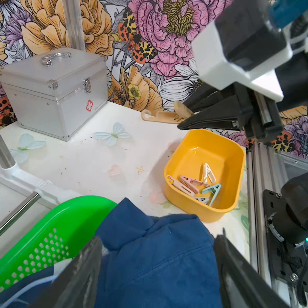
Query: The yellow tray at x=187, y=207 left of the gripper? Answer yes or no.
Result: no
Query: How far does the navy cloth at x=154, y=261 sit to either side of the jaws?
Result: Measured left/right from the fingertips, the navy cloth at x=154, y=261 sits 7 millimeters to the left.
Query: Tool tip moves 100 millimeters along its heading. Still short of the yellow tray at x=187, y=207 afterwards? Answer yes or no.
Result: yes
